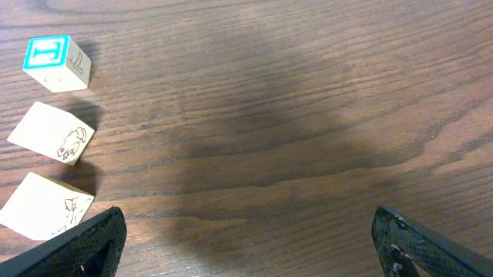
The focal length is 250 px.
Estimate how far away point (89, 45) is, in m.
0.225
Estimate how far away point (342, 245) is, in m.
0.162
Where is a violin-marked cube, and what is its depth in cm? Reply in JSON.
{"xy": [57, 62], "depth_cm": 17.7}
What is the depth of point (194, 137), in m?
0.191
